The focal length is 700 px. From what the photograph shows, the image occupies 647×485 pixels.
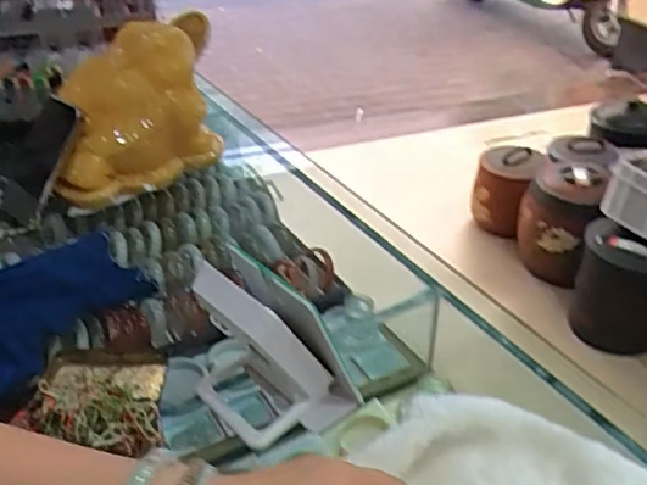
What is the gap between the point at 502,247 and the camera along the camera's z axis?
7.745 ft

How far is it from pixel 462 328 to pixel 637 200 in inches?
47.63

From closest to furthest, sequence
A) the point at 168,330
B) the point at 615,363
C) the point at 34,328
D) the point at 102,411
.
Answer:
the point at 102,411
the point at 34,328
the point at 168,330
the point at 615,363

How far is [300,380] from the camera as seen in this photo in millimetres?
598

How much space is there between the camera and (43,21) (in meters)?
1.298

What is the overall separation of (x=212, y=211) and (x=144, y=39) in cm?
26.6

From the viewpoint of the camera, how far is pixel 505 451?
579mm

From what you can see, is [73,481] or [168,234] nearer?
[73,481]

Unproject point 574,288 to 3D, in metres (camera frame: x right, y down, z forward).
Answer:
(0.729, 0.133, 2.072)

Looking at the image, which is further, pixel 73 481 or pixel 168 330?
pixel 168 330

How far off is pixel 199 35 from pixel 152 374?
1.661 ft

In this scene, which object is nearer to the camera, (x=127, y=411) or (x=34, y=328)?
(x=127, y=411)

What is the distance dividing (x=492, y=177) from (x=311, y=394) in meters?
1.790

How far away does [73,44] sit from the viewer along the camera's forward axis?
1.302m

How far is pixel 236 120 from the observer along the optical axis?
1.138 metres

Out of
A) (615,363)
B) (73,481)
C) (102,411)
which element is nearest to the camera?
(73,481)

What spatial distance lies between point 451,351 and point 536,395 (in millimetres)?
105

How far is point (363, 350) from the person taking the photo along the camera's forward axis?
863 mm

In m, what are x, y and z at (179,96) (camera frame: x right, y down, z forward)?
(-0.189, -0.192, 0.909)

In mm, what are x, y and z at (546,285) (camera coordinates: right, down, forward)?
(657, 128, 2097)

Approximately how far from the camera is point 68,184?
2.912ft

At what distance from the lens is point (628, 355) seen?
1.955m

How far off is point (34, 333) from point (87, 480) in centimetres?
35.9
